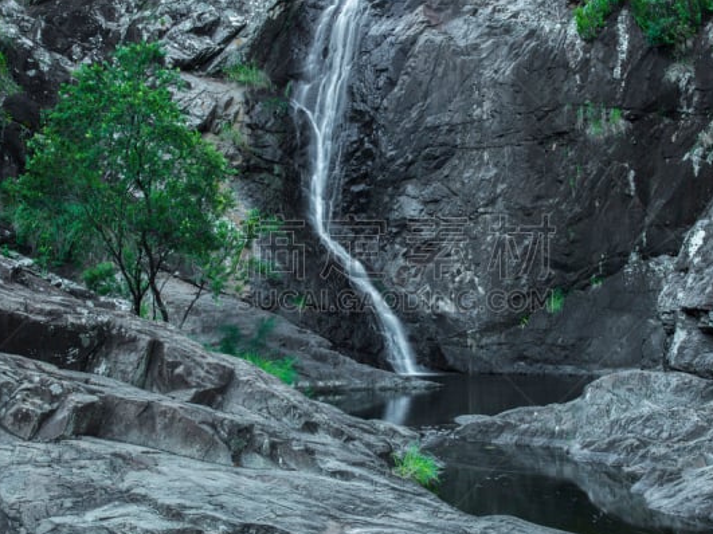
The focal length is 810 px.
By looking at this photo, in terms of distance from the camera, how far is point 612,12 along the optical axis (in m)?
20.7

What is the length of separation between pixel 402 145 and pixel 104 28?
9823 mm

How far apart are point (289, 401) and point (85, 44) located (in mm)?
18548

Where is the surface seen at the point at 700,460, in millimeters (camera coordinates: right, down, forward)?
(3950, 2230, 9097)

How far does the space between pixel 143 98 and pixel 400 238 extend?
1008cm

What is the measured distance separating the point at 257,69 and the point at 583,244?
11286mm

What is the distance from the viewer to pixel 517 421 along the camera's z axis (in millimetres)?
12978

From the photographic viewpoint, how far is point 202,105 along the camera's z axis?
23.5 meters

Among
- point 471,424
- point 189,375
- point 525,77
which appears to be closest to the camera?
point 189,375

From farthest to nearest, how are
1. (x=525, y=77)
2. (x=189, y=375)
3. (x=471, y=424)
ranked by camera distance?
(x=525, y=77)
(x=471, y=424)
(x=189, y=375)

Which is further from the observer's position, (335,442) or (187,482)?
(335,442)

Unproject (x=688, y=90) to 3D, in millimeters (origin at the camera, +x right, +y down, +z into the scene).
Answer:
(8098, -4312, 19335)

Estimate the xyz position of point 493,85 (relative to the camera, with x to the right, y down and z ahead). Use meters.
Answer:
(3.79, -5.04, 22.17)

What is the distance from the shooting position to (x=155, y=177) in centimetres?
1500

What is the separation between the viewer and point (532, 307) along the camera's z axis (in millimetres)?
21007

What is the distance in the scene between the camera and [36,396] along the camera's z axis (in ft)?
21.5

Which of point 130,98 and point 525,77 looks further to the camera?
point 525,77

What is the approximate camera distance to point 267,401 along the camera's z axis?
9255 mm

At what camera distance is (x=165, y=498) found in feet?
17.8

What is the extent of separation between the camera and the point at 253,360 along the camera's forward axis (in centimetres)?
1678

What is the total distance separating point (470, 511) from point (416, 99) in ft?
54.5

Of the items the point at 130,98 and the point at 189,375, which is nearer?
the point at 189,375

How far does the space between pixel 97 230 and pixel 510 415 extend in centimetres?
831
